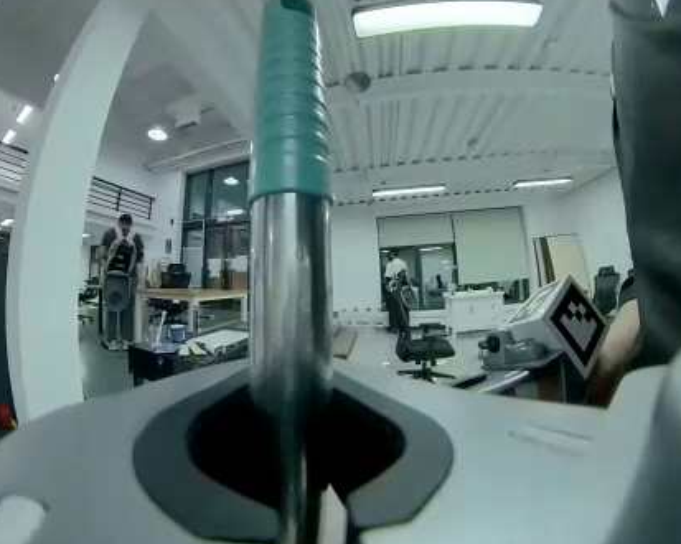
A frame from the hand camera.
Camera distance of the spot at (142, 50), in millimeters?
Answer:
2344 mm
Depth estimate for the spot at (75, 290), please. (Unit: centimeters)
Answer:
54.2 cm
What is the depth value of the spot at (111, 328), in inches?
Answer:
83.0 in
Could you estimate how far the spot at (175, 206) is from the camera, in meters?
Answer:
6.093 m
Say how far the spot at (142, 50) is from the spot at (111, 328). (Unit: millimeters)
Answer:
4626 mm
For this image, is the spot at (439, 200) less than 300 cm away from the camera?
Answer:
no
